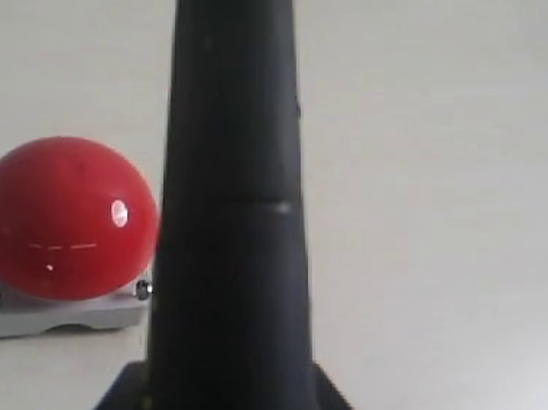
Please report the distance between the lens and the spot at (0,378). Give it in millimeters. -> The depth is 326 mm.
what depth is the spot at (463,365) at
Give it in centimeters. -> Looks like 43.1 cm.
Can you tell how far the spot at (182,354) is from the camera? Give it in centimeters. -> I'd say 8.0 cm.
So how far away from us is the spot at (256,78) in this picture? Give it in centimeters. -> Roughly 9.5 cm.
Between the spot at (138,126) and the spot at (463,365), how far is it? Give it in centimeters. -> Just about 24.9 cm.
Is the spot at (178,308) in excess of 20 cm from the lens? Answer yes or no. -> No.
